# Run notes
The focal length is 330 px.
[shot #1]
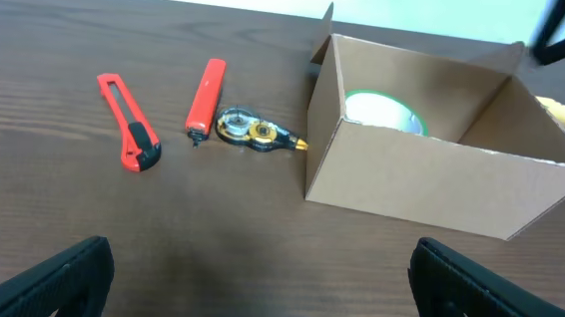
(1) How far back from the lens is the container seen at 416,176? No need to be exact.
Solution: 25cm
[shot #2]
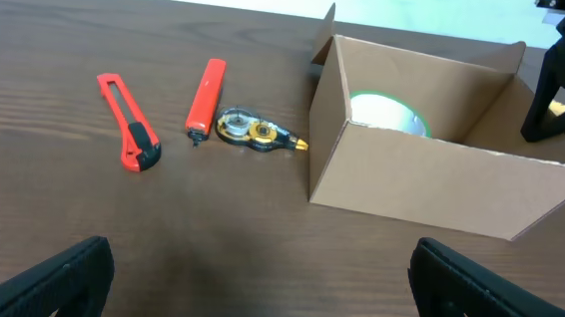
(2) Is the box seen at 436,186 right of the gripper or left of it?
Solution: right
